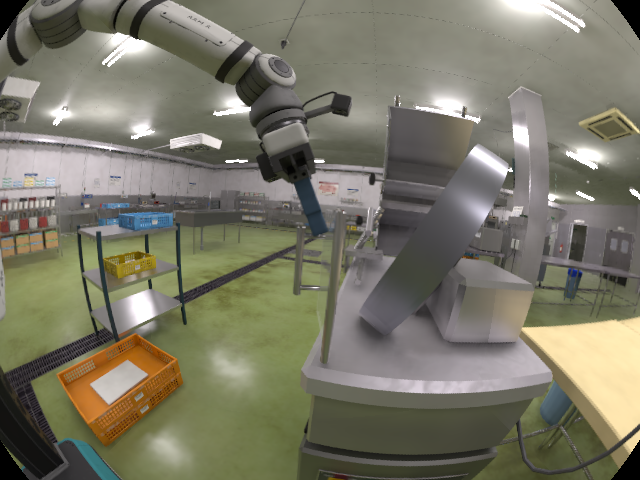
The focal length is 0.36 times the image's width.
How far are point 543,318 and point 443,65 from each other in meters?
3.64

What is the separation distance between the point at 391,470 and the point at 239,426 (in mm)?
957

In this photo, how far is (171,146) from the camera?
18.689ft

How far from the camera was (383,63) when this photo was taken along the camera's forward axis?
219.0 cm

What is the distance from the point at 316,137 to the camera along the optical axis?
5.92 m

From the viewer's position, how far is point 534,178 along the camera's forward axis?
178.5 centimetres

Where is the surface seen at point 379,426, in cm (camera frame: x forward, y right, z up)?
(26.2, 9.3, -29.0)

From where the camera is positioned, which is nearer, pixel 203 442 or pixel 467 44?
pixel 203 442

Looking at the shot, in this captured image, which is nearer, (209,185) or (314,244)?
(314,244)

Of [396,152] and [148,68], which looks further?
[148,68]

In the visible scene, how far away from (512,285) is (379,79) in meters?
3.36

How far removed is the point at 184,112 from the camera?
3854 millimetres

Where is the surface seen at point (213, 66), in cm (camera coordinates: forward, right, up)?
(20.8, -13.6, 22.2)

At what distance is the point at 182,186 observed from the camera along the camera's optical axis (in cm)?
927.4

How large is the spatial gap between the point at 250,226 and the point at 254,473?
961.2 centimetres

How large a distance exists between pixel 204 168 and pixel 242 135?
226.71 inches

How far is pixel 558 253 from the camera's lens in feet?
23.29

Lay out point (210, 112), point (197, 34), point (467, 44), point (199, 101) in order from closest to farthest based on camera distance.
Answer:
point (197, 34) < point (467, 44) < point (199, 101) < point (210, 112)

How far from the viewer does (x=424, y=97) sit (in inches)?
111.68

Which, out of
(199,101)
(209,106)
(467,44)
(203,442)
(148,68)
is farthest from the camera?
(209,106)

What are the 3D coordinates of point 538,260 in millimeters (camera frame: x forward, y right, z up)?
(1879, 2701, -253)

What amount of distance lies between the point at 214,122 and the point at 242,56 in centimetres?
580.5

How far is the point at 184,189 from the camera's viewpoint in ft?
30.98
